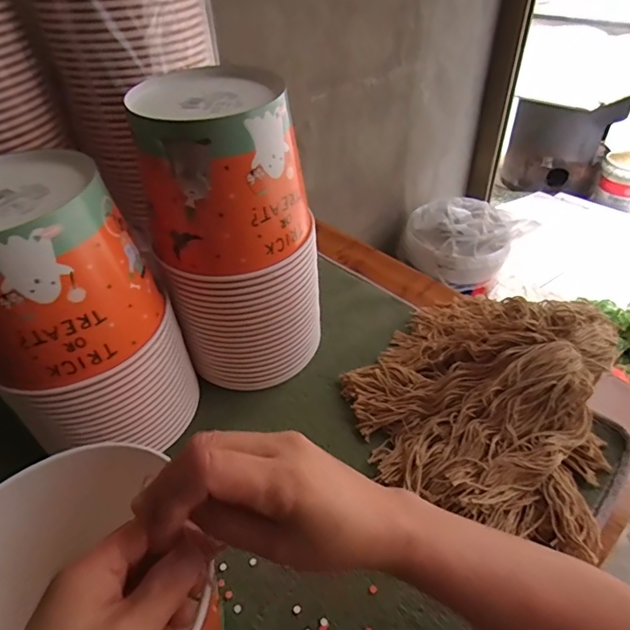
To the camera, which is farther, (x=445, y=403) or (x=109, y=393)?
(x=445, y=403)

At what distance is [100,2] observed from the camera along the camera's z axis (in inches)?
15.47

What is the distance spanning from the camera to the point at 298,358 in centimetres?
51.3

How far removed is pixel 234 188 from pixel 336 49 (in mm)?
799

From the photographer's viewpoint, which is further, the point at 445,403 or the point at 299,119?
the point at 299,119

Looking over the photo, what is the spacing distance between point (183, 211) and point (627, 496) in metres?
0.458

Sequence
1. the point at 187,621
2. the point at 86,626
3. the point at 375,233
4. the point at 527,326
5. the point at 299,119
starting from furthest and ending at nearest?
the point at 375,233, the point at 299,119, the point at 527,326, the point at 187,621, the point at 86,626

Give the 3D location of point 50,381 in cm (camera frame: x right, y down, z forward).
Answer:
(-20.7, 5.2, 36.0)

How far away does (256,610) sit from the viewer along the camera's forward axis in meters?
0.353

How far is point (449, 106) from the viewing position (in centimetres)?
135.0

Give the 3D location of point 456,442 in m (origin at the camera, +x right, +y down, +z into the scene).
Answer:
(0.126, 0.114, 0.411)

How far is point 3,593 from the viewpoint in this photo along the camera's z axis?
272 mm

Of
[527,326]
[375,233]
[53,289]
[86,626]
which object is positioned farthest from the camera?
[375,233]

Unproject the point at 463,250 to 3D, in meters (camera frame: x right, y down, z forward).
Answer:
(0.403, -0.174, 1.245)

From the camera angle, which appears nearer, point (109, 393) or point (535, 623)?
point (535, 623)

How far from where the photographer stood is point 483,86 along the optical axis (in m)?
1.410

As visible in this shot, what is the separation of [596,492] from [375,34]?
1038 mm

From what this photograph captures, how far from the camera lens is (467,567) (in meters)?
0.257

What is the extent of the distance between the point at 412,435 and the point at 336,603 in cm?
15.6

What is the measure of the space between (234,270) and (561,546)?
0.352 metres

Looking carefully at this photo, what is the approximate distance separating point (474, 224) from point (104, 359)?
3.576 feet

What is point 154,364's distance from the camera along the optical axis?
0.409 metres

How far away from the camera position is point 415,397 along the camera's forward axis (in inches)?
18.04
